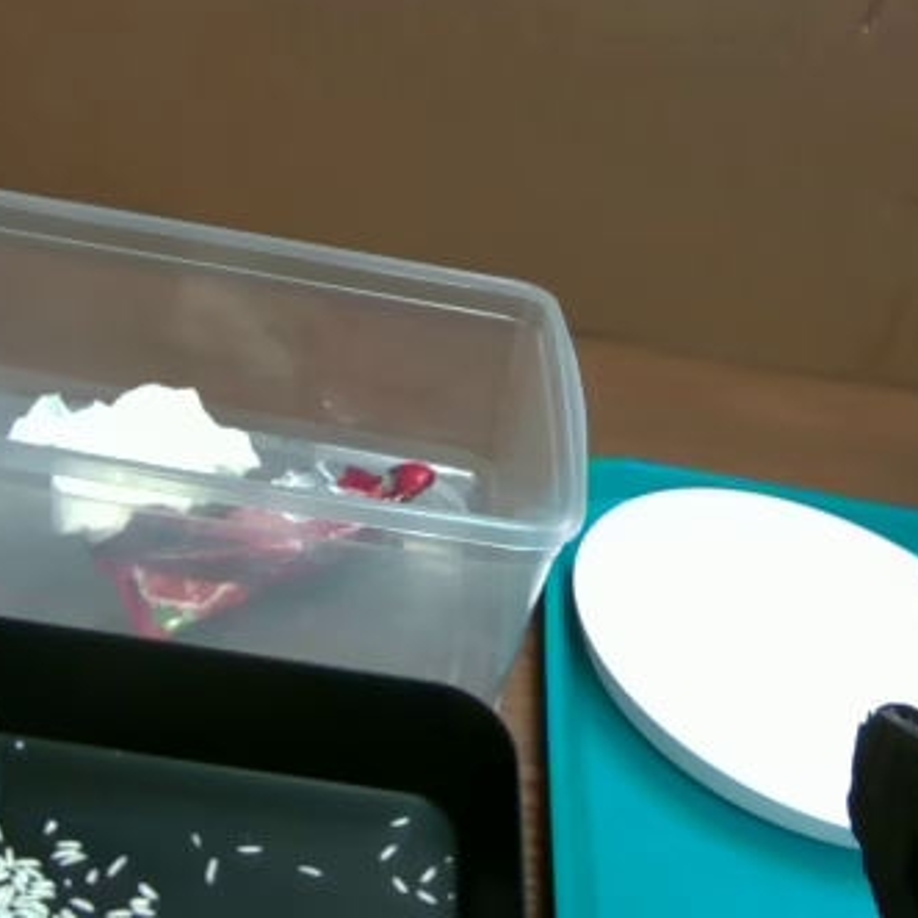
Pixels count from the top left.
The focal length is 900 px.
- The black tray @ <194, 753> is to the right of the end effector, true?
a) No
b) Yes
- a
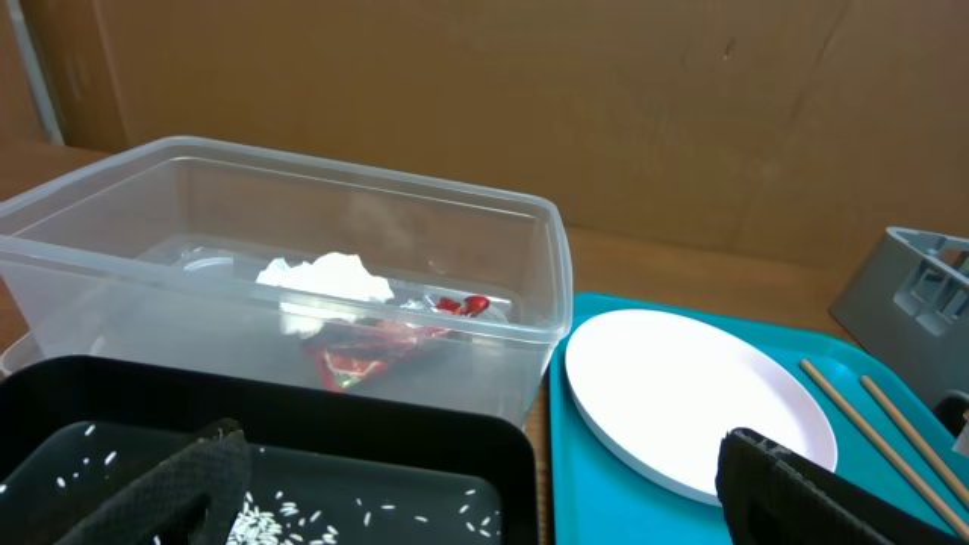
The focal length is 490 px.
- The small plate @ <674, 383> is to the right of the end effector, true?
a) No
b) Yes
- b
